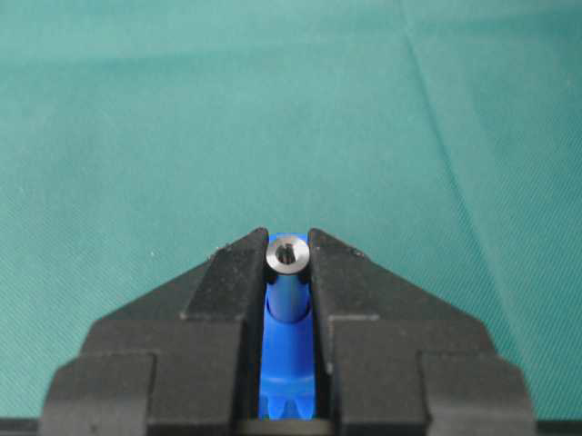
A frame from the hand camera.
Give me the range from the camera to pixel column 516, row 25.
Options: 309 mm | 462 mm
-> 309 mm
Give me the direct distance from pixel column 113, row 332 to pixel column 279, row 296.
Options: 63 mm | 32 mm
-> 63 mm
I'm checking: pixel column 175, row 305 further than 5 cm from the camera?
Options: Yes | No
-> Yes
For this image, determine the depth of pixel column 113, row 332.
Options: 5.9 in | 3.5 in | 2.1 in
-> 3.5 in
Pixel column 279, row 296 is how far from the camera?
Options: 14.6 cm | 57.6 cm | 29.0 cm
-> 14.6 cm
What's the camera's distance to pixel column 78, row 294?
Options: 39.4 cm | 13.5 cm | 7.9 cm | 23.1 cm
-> 23.1 cm
